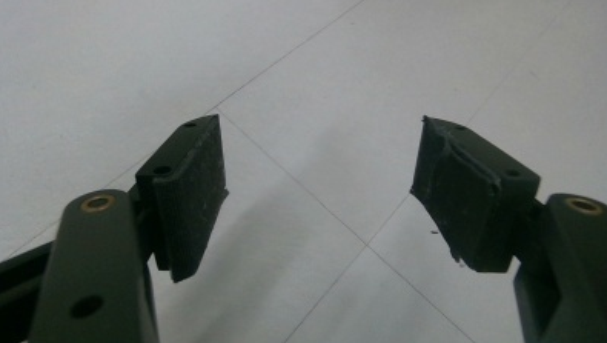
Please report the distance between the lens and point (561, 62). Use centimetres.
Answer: Approximately 19.6 centimetres.
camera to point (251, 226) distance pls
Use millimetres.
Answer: Approximately 134 millimetres.
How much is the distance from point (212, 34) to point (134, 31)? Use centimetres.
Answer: Approximately 4.0 centimetres.
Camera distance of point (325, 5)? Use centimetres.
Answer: Approximately 19.4 centimetres.
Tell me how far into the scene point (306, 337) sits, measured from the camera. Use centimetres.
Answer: Approximately 12.0 centimetres.
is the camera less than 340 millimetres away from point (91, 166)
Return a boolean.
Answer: True
